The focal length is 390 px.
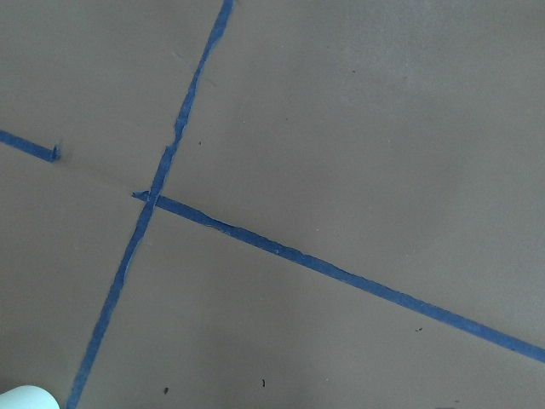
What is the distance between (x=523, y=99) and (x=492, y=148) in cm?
4.6

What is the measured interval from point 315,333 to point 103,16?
1.051 ft

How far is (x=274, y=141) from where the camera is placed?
1.066 feet

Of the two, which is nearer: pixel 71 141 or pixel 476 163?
pixel 476 163

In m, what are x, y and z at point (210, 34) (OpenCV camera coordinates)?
(-0.052, -0.140, 0.328)

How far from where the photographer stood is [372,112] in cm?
32.0

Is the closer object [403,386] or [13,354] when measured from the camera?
[403,386]

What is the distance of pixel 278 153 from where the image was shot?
0.325 metres

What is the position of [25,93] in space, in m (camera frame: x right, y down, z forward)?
(-0.214, -0.095, 0.338)

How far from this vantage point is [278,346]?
326mm

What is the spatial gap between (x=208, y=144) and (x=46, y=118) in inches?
5.62

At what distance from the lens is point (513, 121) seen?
12.29 inches

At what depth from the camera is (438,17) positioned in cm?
31.5

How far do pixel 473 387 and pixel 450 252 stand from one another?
0.110m

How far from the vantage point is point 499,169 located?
1.028ft

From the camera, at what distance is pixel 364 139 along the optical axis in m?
0.320

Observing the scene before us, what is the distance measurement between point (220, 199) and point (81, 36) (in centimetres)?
18.4

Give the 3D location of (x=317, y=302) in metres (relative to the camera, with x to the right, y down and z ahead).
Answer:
(0.036, 0.082, 0.324)

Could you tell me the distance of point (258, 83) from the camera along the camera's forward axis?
1.067 feet

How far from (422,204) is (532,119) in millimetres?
109
